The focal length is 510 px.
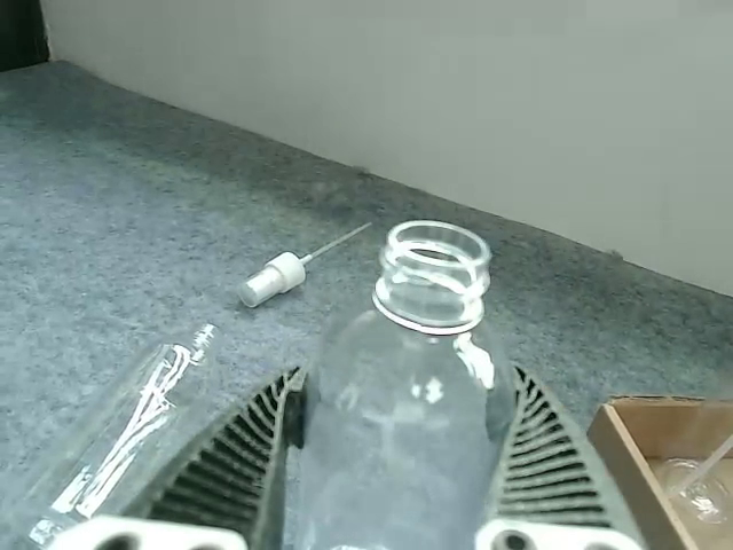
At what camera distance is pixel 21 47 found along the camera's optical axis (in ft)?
2.045

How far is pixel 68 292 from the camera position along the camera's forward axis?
1.027ft

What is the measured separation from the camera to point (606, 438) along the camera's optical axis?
23.4 centimetres

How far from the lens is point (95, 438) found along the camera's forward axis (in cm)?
23.7

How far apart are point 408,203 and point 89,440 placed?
0.319m

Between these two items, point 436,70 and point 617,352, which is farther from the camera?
point 436,70

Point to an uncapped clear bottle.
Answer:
(126, 435)

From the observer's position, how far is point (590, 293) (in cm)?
38.9

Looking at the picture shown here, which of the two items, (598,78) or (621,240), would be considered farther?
(621,240)

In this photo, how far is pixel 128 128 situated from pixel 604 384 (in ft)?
1.607

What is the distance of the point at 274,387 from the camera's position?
10.5 cm

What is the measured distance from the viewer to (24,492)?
21.1 centimetres

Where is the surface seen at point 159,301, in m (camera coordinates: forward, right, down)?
(0.317, -0.135, 0.016)

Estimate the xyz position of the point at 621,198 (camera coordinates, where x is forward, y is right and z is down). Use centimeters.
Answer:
(42.0, 19.6, -6.2)

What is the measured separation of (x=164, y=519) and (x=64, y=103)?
605 millimetres

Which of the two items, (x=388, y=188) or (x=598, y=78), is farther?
(x=388, y=188)

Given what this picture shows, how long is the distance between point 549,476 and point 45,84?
696mm

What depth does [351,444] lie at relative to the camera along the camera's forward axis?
0.320 ft
